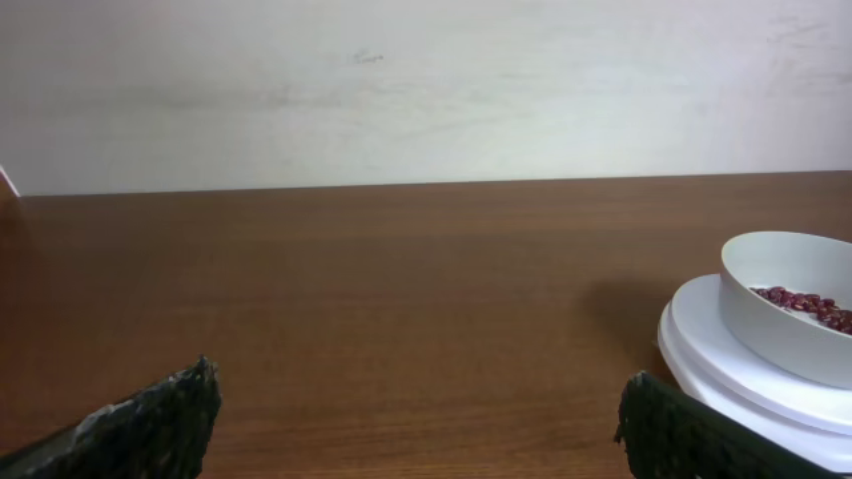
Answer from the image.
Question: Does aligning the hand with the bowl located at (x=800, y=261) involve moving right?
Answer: Yes

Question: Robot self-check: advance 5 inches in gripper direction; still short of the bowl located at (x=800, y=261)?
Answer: Yes

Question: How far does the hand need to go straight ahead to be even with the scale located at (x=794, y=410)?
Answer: Approximately 10.7 centimeters

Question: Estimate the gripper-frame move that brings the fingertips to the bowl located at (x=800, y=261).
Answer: 27.5 centimeters right / 8.0 centimeters down / 20.5 centimeters forward

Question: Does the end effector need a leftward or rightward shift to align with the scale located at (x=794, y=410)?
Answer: Right

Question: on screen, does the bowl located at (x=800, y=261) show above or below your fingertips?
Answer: Above

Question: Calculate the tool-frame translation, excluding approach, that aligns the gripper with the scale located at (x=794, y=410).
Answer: 21.1 centimeters right / 12.3 centimeters down

